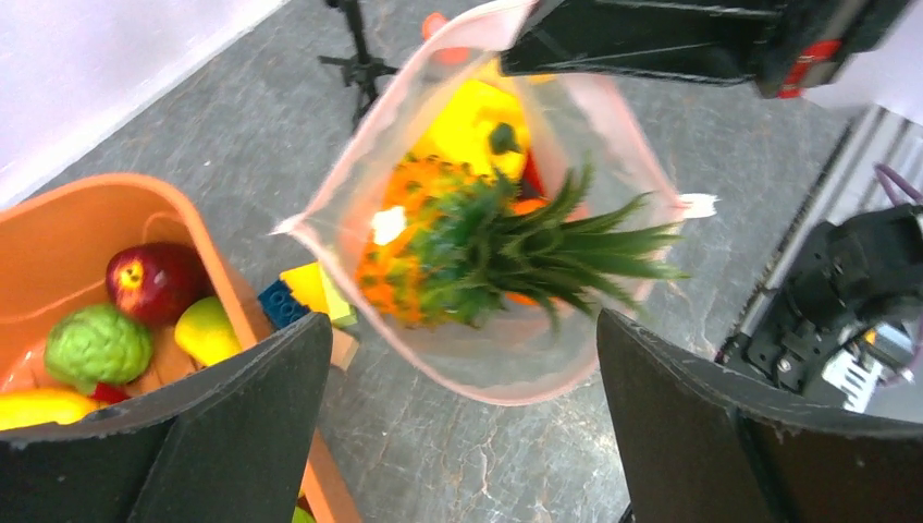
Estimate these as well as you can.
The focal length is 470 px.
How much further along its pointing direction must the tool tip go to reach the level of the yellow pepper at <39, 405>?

6.6cm

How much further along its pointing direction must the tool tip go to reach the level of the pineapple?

6.9cm

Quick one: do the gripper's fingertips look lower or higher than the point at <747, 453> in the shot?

higher

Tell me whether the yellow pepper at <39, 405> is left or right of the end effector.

left

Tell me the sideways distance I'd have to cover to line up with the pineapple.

0.4cm to the left

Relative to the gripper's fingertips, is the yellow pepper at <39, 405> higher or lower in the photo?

lower

